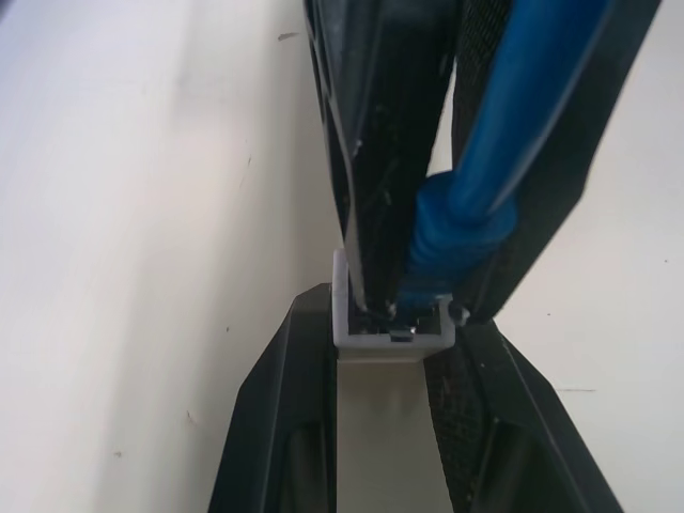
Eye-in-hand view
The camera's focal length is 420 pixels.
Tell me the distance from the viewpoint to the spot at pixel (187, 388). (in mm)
99mm.
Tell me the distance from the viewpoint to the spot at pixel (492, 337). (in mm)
70mm.
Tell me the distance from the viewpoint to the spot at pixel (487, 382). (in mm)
63mm.
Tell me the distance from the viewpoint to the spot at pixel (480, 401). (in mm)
61mm.
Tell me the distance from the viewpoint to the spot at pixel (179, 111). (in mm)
128mm.
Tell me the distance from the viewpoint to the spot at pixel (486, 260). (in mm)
54mm.
